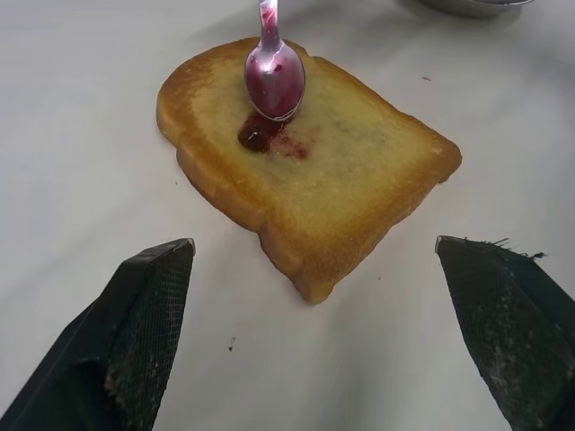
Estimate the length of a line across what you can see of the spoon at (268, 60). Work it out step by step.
Real size ≈ 2.4 cm
Opposite edges: (246, 60), (300, 60)
Apparent size = 300 − 246 = 54 px
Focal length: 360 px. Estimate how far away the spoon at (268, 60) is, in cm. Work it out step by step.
Distance = focal length × real size / apparent size = 360 × 2.4 / 54 = 16.0 cm
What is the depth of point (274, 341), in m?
0.135
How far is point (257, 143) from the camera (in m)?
0.156
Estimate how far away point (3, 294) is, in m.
0.131
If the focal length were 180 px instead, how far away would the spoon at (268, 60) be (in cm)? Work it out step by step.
Distance = focal length × real size / apparent size = 180 × 2.4 / 54 = 8.0 cm
